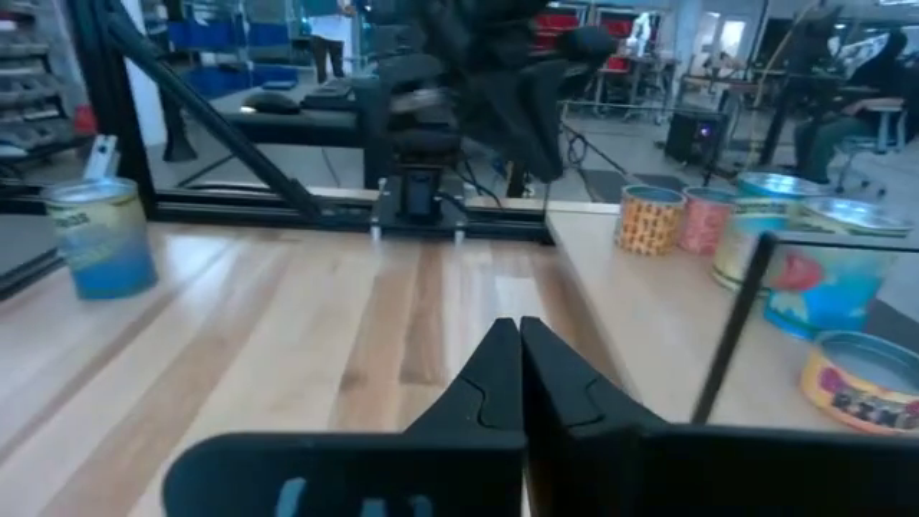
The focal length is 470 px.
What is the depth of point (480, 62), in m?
0.300
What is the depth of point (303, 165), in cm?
100.6
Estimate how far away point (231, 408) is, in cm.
32.1
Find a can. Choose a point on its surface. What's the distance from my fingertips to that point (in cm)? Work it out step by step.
Where the fingertips would meet: pixel (508, 340), depth ≈ 10.9 cm
Can: pixel (94, 206), depth ≈ 39.6 cm
Forward = object depth − fingertip depth = 39.6 − 10.9 = 28.7 cm
Right of the fingertips ≈ -33.0 cm
Down from the fingertips ≈ -6.6 cm
Straight-line distance = √(forward² + right² + down²) = √(28.7² + (-33.0)² + (-6.6)²) = 44.2 cm
